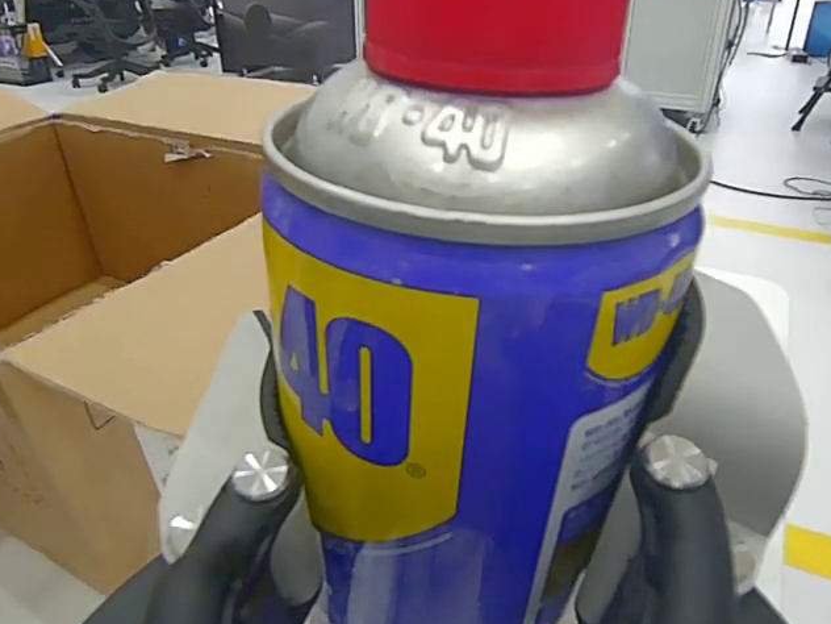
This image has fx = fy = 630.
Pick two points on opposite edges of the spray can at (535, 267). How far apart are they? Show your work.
Physical size ~ 5.5 cm
Edge pixels: (267, 267), (690, 267)
Size in pixels = 690 - 267 = 423 px
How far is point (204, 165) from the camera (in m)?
0.462
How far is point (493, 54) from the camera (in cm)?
6.9
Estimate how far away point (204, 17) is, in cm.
431.9
